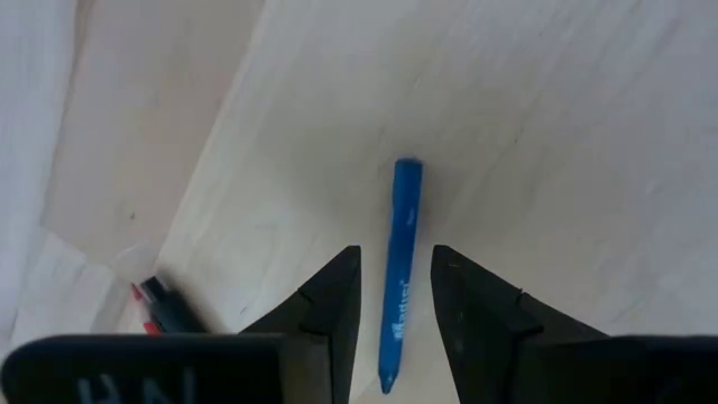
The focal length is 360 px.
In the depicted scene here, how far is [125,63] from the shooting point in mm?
110

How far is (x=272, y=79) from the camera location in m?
0.105

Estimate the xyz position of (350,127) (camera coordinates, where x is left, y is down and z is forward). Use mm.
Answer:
(3, -23, 106)

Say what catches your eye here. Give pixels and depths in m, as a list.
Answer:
- blue pen (399, 269): 0.114 m

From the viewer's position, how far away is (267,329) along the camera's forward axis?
0.061 metres

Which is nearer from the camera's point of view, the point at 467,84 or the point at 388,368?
the point at 467,84

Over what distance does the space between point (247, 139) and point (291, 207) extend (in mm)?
25

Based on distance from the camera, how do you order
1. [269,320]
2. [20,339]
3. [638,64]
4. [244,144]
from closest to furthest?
[269,320] < [638,64] < [244,144] < [20,339]

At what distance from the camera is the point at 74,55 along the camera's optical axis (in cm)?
11.2

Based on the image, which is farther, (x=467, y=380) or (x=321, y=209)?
(x=321, y=209)

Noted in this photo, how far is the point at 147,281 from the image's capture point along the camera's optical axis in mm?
134

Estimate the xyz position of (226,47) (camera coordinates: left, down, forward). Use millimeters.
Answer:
(39, -46, 104)

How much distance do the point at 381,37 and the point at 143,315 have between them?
13.6 cm

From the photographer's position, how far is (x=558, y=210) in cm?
10.4

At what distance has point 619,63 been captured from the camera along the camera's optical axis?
9.0 centimetres

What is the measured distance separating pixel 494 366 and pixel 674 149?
0.078m

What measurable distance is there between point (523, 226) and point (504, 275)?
1.7 centimetres

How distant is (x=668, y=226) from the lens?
10.0 cm
